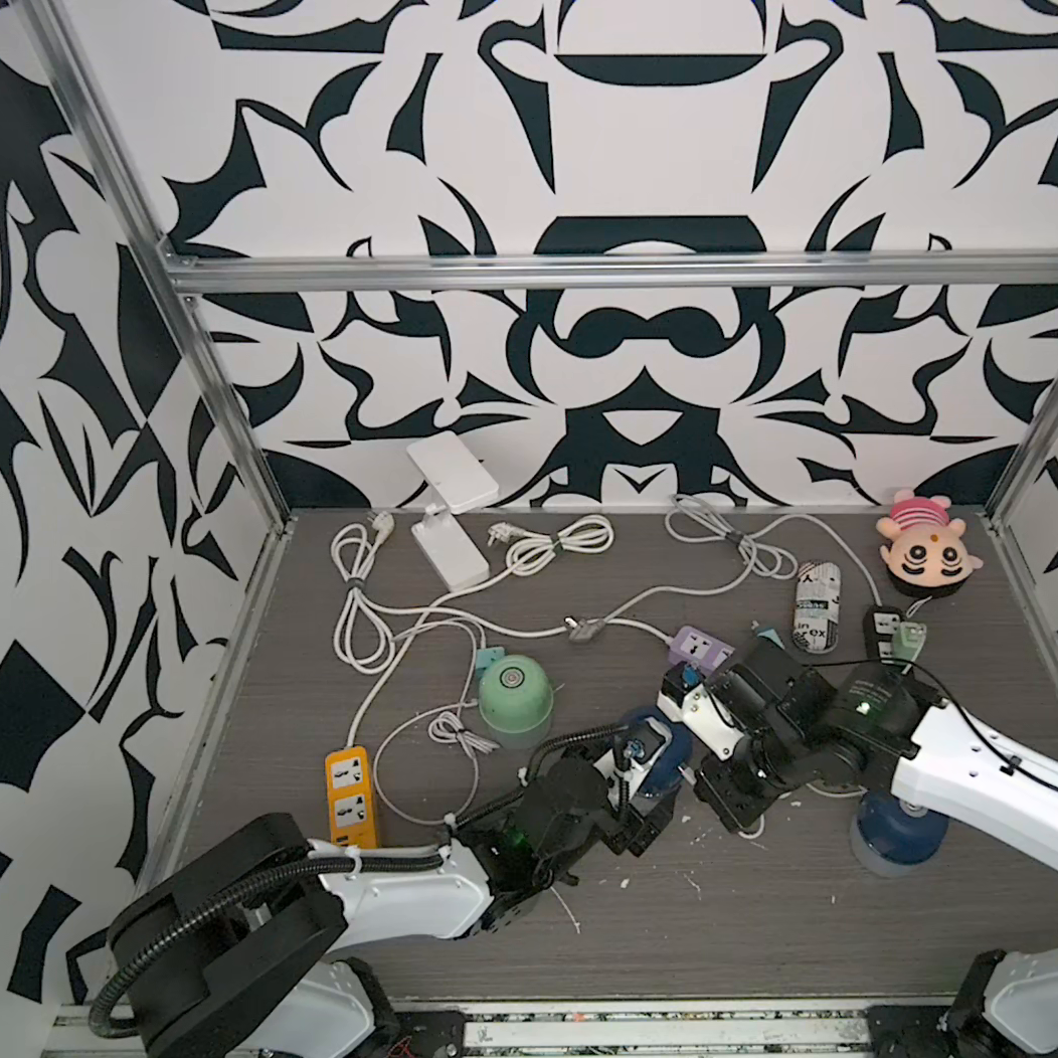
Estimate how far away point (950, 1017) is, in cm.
68.3
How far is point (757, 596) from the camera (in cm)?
111.6
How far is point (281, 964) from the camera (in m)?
0.431
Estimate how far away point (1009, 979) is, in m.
0.635
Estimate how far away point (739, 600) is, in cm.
110.8
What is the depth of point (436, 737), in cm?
96.4
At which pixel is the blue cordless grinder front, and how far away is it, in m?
(892, 836), 0.802 m
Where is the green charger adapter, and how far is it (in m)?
(906, 639), 0.981 m
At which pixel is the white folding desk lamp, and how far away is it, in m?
(458, 484), 0.910 m
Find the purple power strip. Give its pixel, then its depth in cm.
(685, 638), 104.4 cm
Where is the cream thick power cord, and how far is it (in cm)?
(583, 629), 104.9 cm
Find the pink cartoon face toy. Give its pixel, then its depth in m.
(924, 551), 1.065 m
